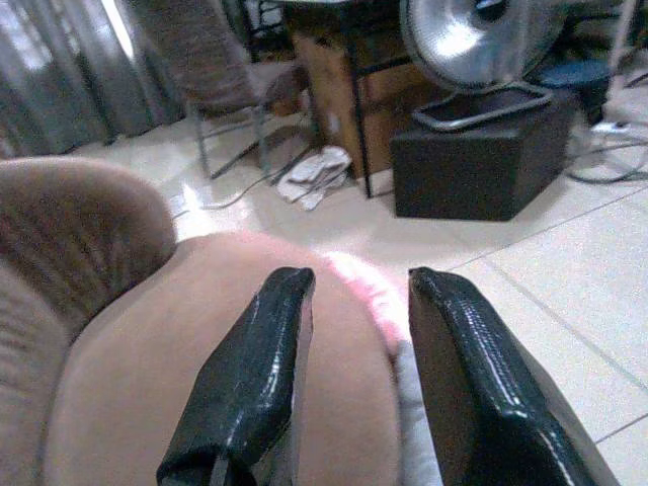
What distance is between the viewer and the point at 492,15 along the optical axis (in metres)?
1.029

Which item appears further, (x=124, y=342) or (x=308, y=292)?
(x=124, y=342)

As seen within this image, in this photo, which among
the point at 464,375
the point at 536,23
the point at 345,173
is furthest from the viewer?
the point at 345,173

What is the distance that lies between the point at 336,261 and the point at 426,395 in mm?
677

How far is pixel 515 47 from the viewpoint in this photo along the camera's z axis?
42.37 inches

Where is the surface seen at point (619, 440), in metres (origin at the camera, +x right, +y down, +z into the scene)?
(0.526, 0.360, 0.747)

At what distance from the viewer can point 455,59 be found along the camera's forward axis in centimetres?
107.8

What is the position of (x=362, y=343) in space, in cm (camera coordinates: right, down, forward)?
(4.8, 14.4, 58.9)

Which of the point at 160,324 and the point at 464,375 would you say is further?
the point at 160,324

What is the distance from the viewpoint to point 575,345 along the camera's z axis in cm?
89.2

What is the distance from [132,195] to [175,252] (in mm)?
128

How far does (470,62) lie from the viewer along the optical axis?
1082 millimetres

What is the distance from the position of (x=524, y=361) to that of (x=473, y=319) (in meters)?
0.010

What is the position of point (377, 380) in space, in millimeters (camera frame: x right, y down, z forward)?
(64, 183, 549)

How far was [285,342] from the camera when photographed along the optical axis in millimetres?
67

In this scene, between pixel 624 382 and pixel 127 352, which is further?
pixel 624 382

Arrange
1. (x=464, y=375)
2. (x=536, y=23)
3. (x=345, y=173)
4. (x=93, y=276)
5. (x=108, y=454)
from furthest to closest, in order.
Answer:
(x=345, y=173)
(x=536, y=23)
(x=93, y=276)
(x=108, y=454)
(x=464, y=375)

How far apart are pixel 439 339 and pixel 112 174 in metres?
0.757

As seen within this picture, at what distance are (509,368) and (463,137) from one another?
44.51 inches

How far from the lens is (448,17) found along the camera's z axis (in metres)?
1.049

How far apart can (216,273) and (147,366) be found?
180 millimetres

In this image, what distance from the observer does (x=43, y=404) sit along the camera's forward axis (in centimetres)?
56.4

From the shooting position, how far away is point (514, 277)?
3.470 ft
